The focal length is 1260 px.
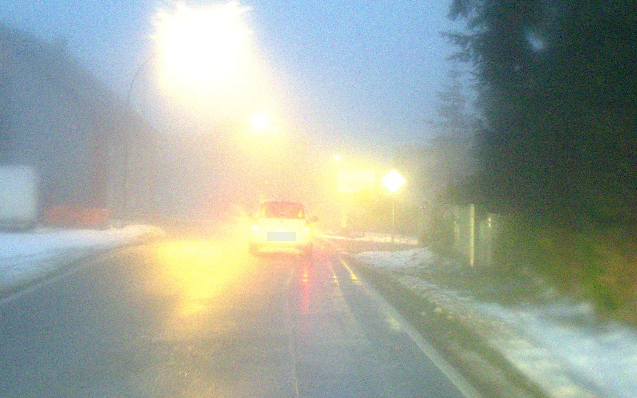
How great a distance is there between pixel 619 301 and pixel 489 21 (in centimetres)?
835

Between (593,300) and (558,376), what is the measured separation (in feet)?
15.9

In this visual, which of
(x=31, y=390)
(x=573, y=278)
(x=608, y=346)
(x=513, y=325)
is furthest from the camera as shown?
(x=573, y=278)

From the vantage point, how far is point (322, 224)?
100 ft

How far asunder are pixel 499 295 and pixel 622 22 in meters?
4.80

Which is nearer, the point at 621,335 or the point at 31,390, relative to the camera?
the point at 31,390

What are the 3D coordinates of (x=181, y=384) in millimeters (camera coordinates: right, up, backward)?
(-1020, -1374, -9371)

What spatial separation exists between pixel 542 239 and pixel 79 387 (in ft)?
29.9

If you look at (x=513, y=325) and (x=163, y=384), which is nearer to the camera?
(x=163, y=384)

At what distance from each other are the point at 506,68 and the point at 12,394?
13.9 metres

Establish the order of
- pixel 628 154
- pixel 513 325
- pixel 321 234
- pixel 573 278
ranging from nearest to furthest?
pixel 628 154
pixel 513 325
pixel 573 278
pixel 321 234

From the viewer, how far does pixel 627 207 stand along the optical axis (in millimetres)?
11942

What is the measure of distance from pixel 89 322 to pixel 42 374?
379 cm

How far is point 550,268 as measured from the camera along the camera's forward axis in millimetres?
16872

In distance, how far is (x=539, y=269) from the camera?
17.8 m

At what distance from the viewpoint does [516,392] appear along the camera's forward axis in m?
9.36

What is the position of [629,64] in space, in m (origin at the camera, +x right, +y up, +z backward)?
(3.13, 1.34, -12.68)

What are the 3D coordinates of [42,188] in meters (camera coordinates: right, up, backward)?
(-9.94, 0.37, -45.23)

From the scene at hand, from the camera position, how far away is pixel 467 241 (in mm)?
26487

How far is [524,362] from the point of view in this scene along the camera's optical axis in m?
10.5

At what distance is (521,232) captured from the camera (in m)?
19.3

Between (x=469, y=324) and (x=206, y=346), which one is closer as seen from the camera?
(x=206, y=346)

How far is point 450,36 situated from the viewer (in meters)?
20.7
